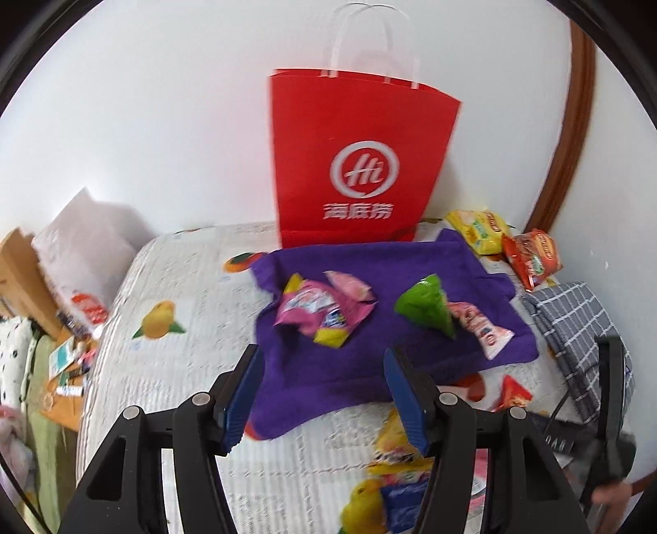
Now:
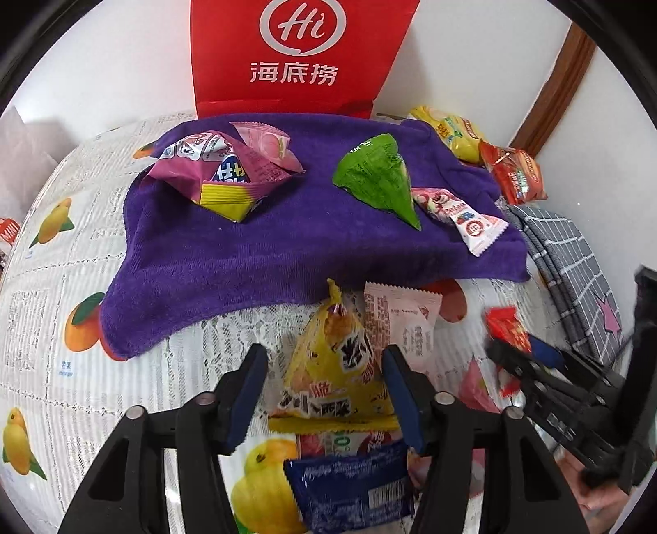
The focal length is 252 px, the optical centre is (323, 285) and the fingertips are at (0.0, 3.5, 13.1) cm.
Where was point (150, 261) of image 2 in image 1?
[291, 384]
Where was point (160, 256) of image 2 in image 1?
[296, 379]
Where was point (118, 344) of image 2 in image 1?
[264, 432]
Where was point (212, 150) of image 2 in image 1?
[323, 306]
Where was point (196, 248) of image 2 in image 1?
[314, 370]
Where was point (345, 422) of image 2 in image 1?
[411, 465]
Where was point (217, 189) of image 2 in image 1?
[328, 332]
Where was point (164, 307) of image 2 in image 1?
[302, 410]
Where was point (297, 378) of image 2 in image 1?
[386, 445]
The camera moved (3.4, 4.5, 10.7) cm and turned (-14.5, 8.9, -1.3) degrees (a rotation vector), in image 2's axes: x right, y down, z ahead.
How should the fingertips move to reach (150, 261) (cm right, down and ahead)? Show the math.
Same point in image 1: (291, 384)
Lens distortion: too large to triangulate
Depth ≈ 11.9 cm
Right of the camera ≈ -9.9 cm
Down from the camera ≈ -1.3 cm
Offset = (right, down, depth) − fingertips = (-9.9, -1.3, 11.9) − (0.0, 3.5, 13.1) = (-9.9, -4.8, -1.2) cm
Would closing now pinch that exact spot? no
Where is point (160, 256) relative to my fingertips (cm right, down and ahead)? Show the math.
Same point in image 1: (296, 379)
Lens distortion: too large to triangulate
Depth ≈ 12.6 cm
Right of the camera ≈ -9.7 cm
Down from the camera ≈ -1.7 cm
Offset = (right, down, depth) − fingertips = (-9.7, -1.7, 12.6) − (0.0, 3.5, 13.1) = (-9.7, -5.2, -0.5) cm
Would closing now pinch that exact spot? no
